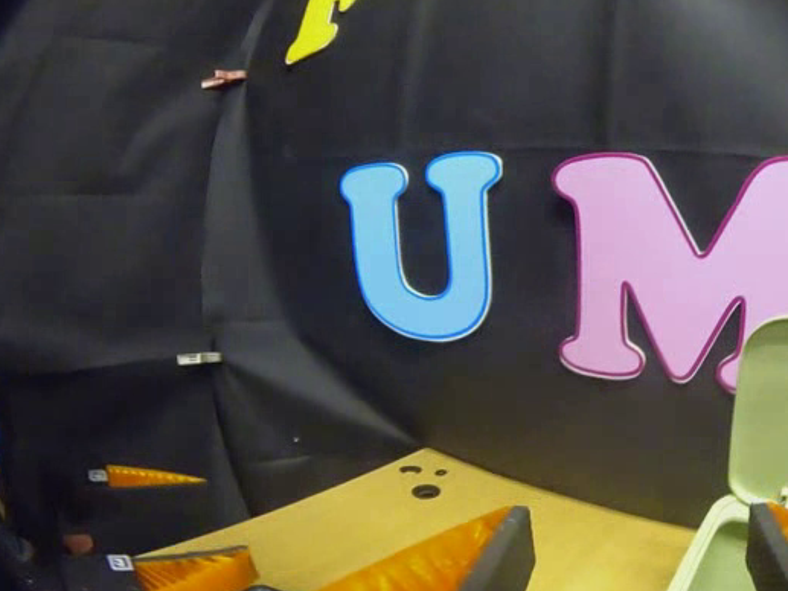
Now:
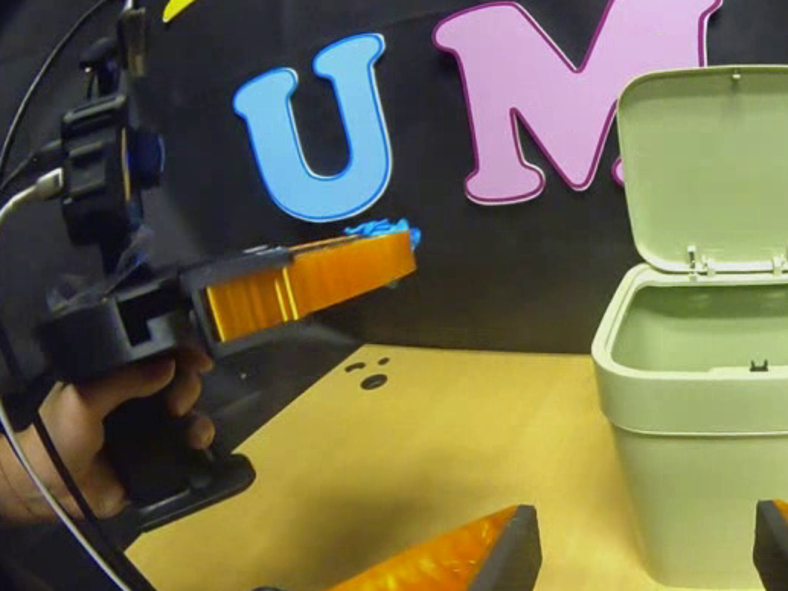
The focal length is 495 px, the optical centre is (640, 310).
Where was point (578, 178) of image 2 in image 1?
[680, 370]
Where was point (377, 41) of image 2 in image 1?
[494, 165]
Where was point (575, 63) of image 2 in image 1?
[699, 246]
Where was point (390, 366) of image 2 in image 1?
[447, 479]
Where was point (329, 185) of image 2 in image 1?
[425, 303]
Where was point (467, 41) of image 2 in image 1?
[588, 193]
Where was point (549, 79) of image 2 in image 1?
[669, 259]
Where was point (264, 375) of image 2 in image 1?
[316, 445]
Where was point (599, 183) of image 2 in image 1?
[701, 379]
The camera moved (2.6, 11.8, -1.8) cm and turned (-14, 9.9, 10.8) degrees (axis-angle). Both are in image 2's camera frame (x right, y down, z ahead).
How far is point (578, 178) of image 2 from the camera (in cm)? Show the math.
Match in image 1: (680, 370)
Lens distortion: too large to triangulate
Depth ≈ 61.3 cm
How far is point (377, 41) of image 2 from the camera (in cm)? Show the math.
Match in image 1: (494, 165)
Lens distortion: too large to triangulate
Depth ≈ 50.8 cm
